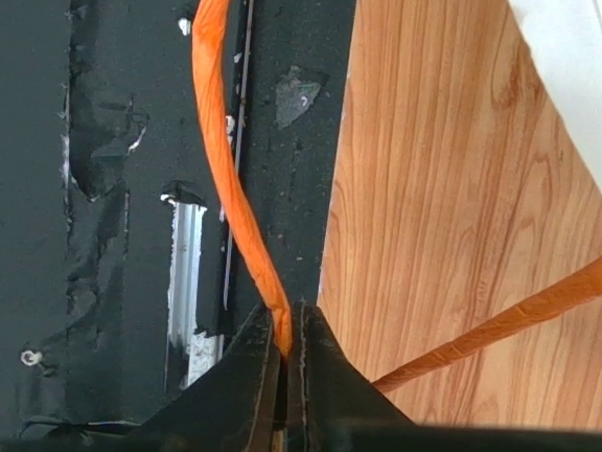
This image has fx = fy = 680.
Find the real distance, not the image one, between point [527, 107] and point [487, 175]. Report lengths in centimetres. Straight line: 2.8 cm.
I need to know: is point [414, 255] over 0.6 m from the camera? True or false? False.
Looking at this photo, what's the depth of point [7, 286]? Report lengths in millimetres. The camera is 271 mm from point [7, 286].
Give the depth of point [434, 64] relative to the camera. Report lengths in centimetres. Looks like 24.2 cm.
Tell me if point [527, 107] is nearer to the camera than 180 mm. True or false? False.
